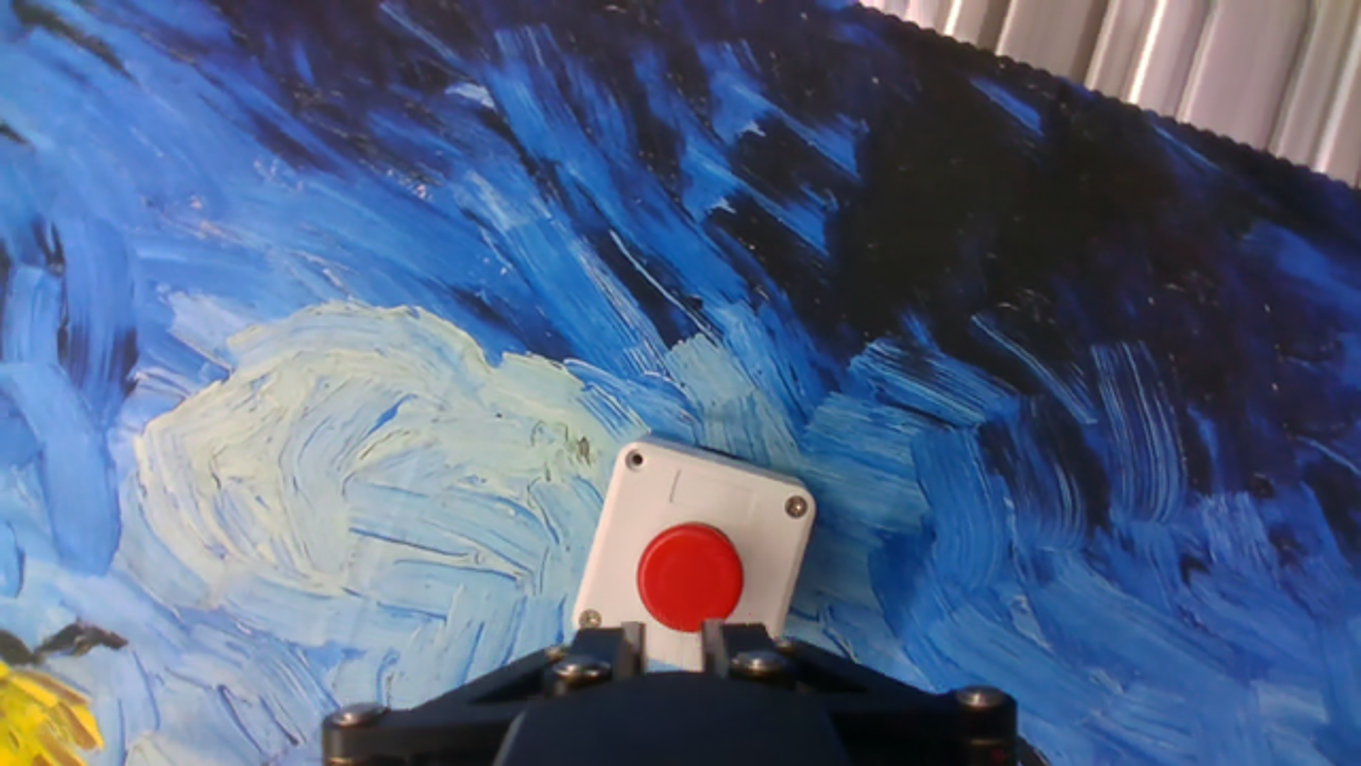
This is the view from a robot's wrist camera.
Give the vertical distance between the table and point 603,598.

approx. 66 millimetres

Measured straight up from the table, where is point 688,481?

approx. 65 millimetres

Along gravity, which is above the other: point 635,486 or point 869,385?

point 635,486

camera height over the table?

approx. 394 millimetres

